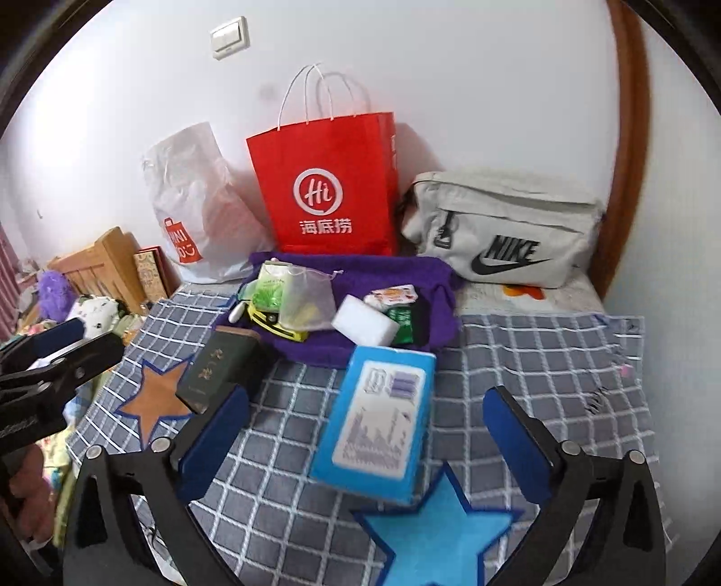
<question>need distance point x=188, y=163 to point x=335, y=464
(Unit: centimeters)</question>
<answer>48.1 cm</answer>
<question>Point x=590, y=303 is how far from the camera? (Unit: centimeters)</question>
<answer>39.0 cm</answer>
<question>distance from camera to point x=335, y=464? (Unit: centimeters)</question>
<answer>21.3 cm</answer>
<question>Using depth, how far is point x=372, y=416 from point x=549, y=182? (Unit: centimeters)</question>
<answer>50.0 cm</answer>
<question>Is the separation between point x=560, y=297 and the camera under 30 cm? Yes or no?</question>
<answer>no</answer>
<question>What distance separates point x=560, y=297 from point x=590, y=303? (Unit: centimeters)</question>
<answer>7.0 cm</answer>
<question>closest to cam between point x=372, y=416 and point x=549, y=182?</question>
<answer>point x=372, y=416</answer>
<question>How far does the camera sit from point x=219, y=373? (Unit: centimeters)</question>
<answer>29.0 cm</answer>
